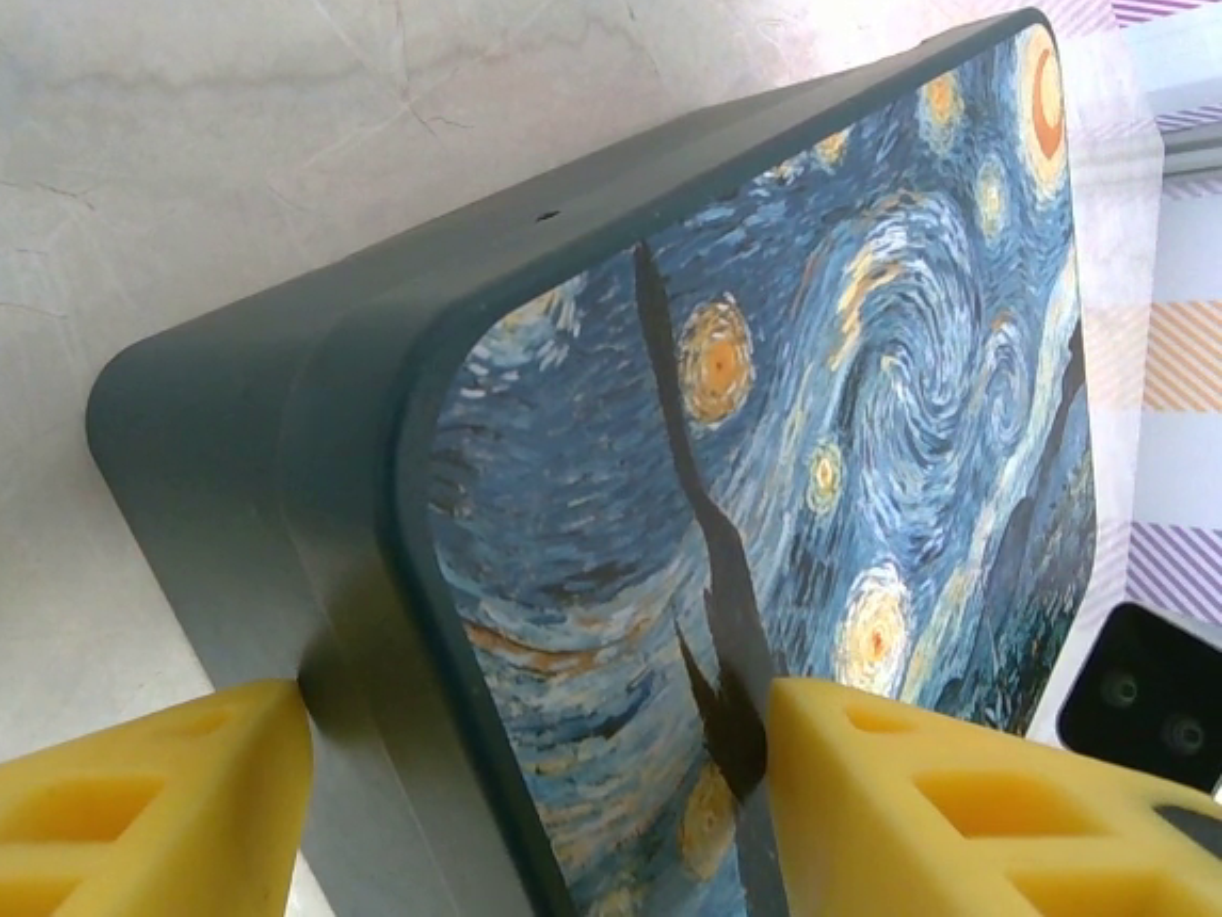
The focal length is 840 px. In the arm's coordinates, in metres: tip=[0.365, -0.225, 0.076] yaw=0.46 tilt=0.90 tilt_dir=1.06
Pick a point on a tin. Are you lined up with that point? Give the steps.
Tin: pixel (561, 534)
Where the gripper would land if lowered vertically: (534, 725)
Gap right in the image ~ -0.016 m, after correcting for the viewing angle (in raw pixels, the point is right of the landing spot)
Gap up in the image ~ 0.025 m
Image right, in the arm's axes = (cos(yaw), sin(yaw)) = (cos(0.46), sin(0.46)) = (0.896, 0.444)
Image up, in the arm's axes = (-sin(yaw), cos(yaw)) = (-0.444, 0.896)
Move = gap right * image right + gap up * image up = -0.016 * (0.896, 0.444) + 0.025 * (-0.444, 0.896) = (-0.025, 0.015) m
Goal = tip + move = (0.365, -0.225) + (-0.025, 0.015) = (0.340, -0.210) m
Length of the move = sqrt((-0.025)**2 + 0.015**2) = 0.029 m
Lined up (within 0.02 m)? 0.029 >= 0.02, so no
